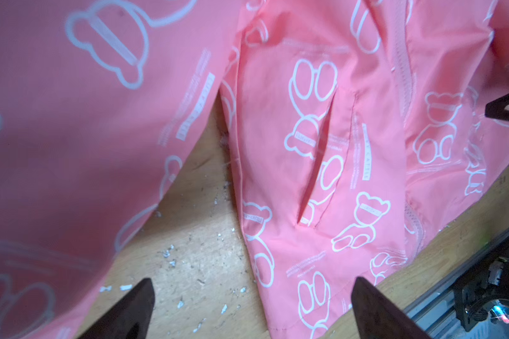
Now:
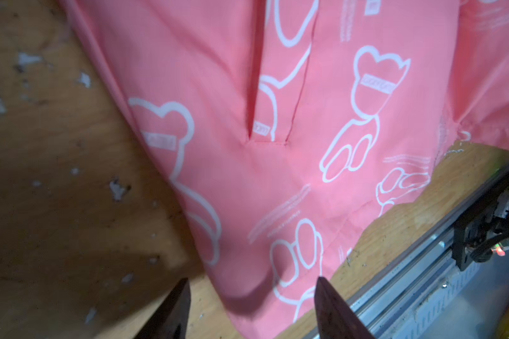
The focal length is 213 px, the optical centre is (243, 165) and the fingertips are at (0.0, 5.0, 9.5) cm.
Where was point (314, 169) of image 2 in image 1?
[328, 242]
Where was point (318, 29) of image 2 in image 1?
[339, 183]
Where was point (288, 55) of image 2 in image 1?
[323, 192]
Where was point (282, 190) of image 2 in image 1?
[308, 251]
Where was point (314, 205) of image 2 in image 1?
[326, 265]
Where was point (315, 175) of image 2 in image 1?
[328, 246]
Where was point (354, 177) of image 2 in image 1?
[354, 252]
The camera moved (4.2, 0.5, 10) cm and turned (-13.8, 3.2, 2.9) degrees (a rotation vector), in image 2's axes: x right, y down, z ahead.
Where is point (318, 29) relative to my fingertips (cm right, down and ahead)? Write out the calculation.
Same point in image 1: (339, 183)
Lens distortion: small, but non-square pixels can throw off triangulation
Estimated depth ≈ 7.8 cm
Right of the camera ≈ 2.8 cm
Down from the camera ≈ -4.7 cm
Offset = (right, down, depth) - fingertips = (2.8, -4.7, 7.8) - (0.0, 5.0, 9.5) = (2.8, -9.7, -1.7) cm
Between the fingers? no
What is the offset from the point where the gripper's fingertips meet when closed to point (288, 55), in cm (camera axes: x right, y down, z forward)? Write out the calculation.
Same point in image 1: (323, 192)
Lens distortion: small, but non-square pixels can throw off triangulation
Estimated depth ≈ 7.8 cm
Right of the camera ≈ 1.6 cm
Down from the camera ≈ -3.8 cm
Offset = (right, down, depth) - fingertips = (1.6, -3.8, 7.8) - (0.0, 5.0, 9.5) = (1.6, -8.8, -1.7) cm
Between the fingers? no
